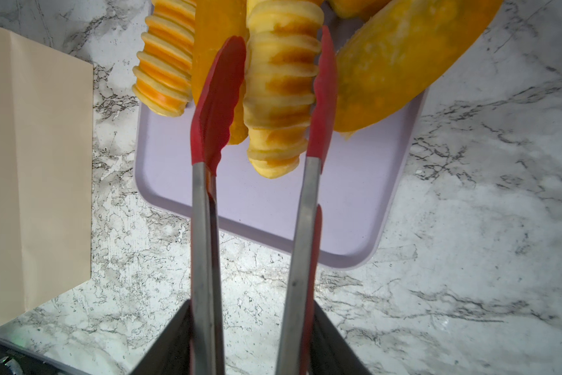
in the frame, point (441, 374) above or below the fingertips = below
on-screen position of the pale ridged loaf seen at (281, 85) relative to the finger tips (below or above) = above
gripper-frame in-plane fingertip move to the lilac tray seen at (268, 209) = right: 1.6cm / down: 3.1cm
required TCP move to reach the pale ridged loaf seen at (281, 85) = right: 1.8cm / up: 8.1cm / forward: 9.8cm
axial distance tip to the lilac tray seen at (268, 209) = 13.4cm
